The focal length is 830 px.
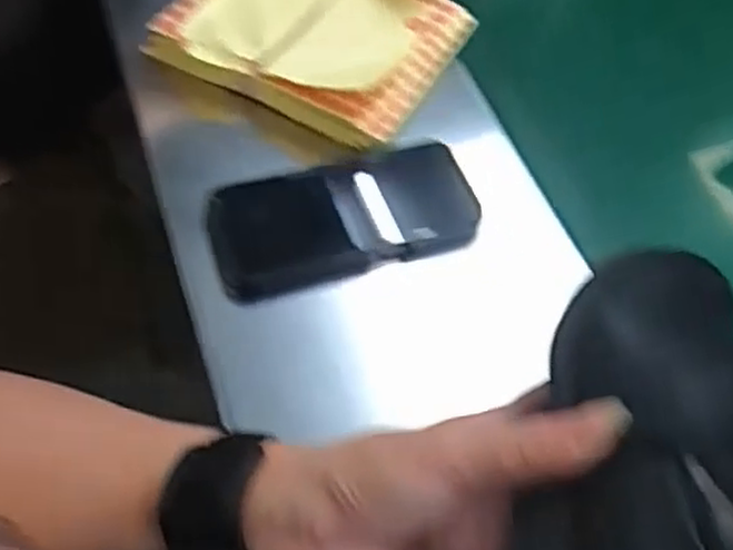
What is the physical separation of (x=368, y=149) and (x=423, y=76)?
3.07 inches

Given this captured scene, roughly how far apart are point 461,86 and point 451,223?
0.437ft

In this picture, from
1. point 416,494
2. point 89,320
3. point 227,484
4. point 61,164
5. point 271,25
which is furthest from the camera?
point 61,164

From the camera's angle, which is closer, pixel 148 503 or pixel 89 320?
pixel 148 503

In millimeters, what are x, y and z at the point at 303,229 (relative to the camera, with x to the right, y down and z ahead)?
(-40, -28, 519)

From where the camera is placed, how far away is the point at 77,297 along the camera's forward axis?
2.377 ft

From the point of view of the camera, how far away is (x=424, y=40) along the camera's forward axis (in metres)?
0.606

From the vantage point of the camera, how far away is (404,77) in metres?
0.581

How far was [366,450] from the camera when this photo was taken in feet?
0.991

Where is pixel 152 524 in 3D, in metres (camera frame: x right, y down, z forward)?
(-0.082, 0.095, 0.322)

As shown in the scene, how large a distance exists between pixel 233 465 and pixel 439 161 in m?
0.300

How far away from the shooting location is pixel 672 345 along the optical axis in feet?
0.968

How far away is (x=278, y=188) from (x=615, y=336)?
278 mm

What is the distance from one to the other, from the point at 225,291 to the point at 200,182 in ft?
0.285

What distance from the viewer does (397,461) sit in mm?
291

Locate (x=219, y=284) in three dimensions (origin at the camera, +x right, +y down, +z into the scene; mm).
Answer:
(-87, 5, 495)

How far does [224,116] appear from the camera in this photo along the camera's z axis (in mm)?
608

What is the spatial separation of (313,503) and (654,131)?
0.795 meters

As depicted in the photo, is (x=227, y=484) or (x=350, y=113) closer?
(x=227, y=484)

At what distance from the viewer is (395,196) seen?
1.749 ft

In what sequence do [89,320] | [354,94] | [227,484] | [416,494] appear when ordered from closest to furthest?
[416,494], [227,484], [354,94], [89,320]

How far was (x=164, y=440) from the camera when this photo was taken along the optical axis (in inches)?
13.48
